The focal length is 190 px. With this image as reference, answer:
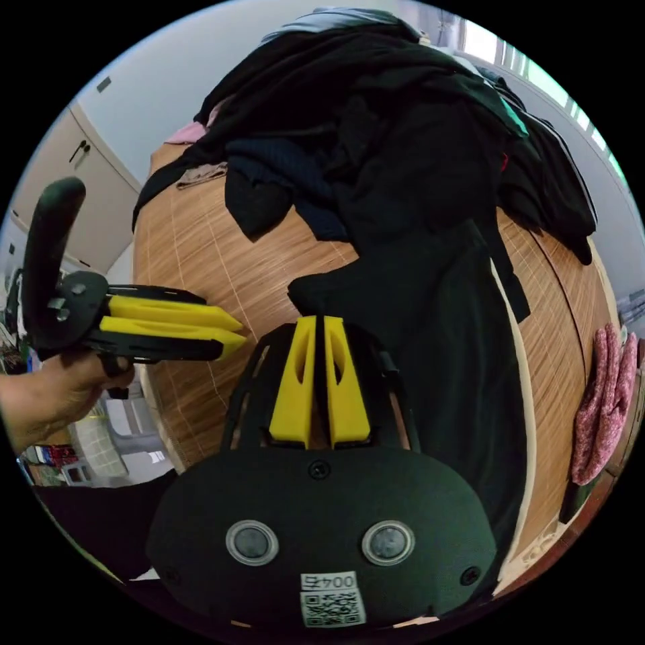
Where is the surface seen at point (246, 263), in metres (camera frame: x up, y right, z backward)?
(0.085, -0.099, -0.229)

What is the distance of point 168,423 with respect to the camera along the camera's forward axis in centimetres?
19.3

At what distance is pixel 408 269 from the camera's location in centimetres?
19.3

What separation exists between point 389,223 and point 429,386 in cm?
19.0

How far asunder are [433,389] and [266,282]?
0.225 meters

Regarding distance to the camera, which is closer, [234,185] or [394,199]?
[394,199]

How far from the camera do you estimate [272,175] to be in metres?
0.207

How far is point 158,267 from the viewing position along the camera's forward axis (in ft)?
0.814

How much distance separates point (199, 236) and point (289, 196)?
0.165 meters

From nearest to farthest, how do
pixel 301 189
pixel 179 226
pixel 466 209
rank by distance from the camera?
pixel 466 209, pixel 301 189, pixel 179 226

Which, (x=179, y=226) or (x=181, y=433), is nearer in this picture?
(x=181, y=433)

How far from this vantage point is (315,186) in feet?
0.654

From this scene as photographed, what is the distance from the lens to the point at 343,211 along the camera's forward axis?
0.661ft

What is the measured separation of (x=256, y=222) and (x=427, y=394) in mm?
295

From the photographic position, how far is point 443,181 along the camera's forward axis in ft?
0.497

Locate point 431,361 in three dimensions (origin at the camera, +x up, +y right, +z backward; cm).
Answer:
(-3.4, 11.2, -17.0)

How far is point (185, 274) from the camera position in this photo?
237mm

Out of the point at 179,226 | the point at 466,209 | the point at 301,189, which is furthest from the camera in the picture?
the point at 179,226

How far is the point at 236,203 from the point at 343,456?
32.2 cm

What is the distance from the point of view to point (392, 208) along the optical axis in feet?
0.627

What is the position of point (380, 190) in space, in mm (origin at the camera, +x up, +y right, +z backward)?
(166, 72, -185)

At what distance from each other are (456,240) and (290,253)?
21.6 cm
